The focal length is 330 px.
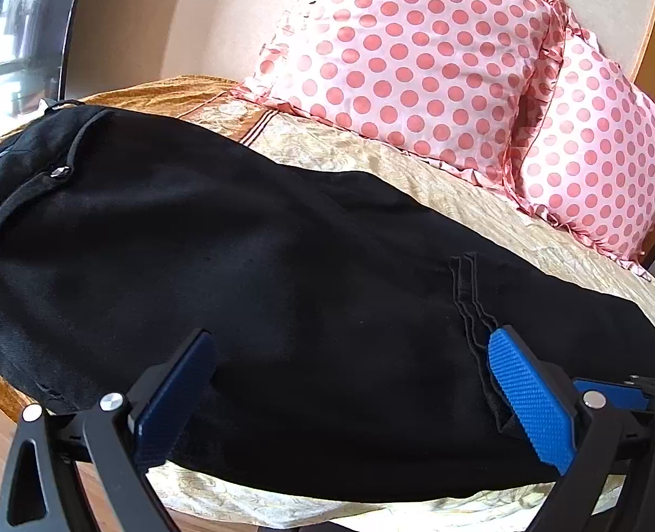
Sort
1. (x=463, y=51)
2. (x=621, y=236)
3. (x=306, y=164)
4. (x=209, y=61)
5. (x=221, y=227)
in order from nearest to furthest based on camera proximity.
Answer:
(x=221, y=227)
(x=306, y=164)
(x=463, y=51)
(x=621, y=236)
(x=209, y=61)

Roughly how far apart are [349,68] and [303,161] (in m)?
0.22

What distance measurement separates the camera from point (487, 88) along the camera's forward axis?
0.44 meters

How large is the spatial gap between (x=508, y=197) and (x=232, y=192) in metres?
0.45

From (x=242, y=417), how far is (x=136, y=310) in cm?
6.5

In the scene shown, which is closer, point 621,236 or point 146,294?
point 146,294

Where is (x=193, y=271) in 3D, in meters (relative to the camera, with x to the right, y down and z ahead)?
(-0.064, 0.003, 0.151)

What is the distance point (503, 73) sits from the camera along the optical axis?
1.391ft

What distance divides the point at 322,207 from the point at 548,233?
41.1 centimetres

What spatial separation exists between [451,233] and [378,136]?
278 mm

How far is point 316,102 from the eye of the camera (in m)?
0.48

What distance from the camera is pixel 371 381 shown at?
0.458 ft

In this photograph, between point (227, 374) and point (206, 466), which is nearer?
point (206, 466)

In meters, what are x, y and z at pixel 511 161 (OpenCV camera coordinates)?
(0.332, -0.185, 0.513)

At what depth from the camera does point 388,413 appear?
0.425 ft

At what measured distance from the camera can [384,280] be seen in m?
0.21

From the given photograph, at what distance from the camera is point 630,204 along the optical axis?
440 millimetres

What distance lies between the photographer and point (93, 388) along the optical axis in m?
0.10

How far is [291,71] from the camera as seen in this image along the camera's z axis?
46.9 centimetres

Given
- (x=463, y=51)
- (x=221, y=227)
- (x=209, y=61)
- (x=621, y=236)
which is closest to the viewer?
(x=221, y=227)

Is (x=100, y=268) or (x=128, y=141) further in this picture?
(x=128, y=141)

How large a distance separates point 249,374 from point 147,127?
182 millimetres

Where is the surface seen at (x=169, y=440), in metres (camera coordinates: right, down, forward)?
(-0.042, 0.047, 0.072)
